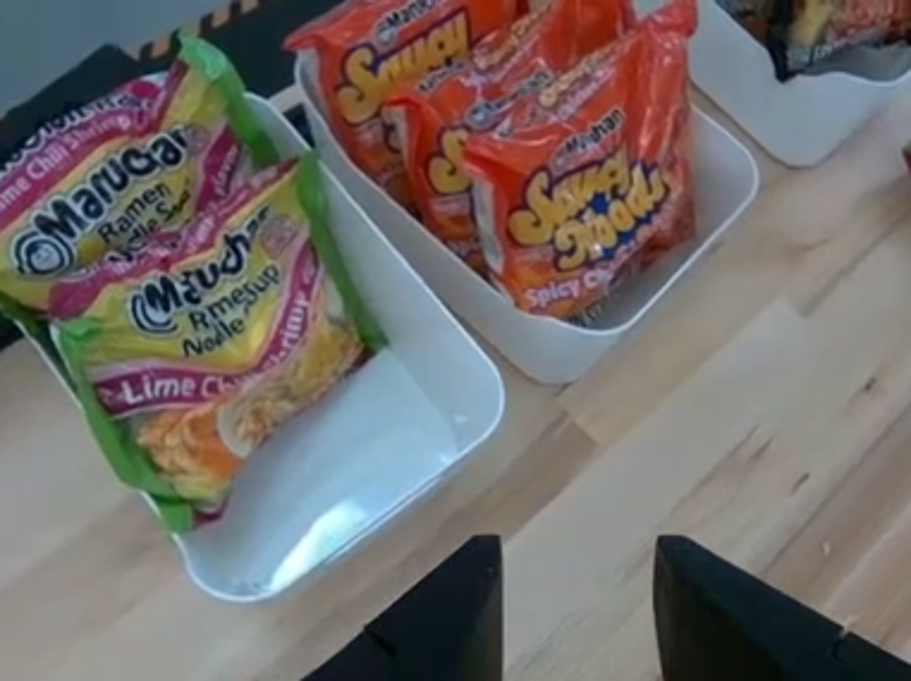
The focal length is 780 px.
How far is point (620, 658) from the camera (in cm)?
37.0
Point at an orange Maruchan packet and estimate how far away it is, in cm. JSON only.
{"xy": [582, 163], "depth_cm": 32.5}
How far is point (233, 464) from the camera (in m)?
0.316
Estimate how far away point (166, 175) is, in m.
0.307
